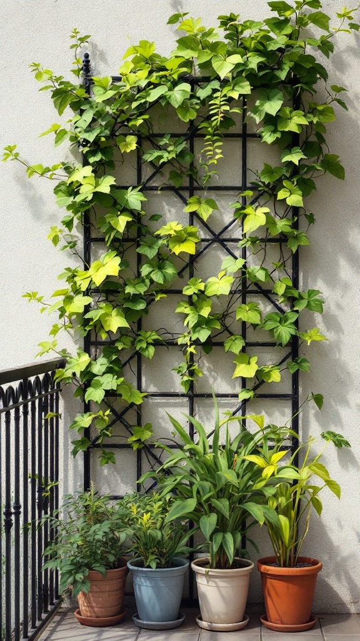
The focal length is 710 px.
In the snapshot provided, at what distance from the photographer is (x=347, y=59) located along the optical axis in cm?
341

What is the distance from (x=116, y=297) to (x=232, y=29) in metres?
1.36

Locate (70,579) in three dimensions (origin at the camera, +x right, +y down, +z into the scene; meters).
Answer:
(-0.45, 1.07, 2.93)

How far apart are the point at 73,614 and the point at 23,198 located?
1.98 metres

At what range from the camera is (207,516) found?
3.04m

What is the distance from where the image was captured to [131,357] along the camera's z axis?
3428 millimetres

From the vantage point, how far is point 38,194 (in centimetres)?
346

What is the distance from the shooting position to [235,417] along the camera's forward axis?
131 inches

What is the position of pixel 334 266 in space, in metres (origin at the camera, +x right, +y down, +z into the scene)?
(0.75, -0.26, 3.41)

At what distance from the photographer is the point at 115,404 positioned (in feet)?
11.3

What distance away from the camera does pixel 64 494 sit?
341 cm

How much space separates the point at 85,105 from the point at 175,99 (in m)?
0.43

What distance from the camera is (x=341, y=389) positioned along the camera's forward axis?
340cm

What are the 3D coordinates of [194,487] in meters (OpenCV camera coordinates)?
(0.06, 0.72, 3.04)

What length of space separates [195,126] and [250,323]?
0.99 m

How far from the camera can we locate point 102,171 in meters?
3.42

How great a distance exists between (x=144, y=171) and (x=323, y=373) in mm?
1302

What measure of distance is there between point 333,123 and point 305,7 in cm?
57
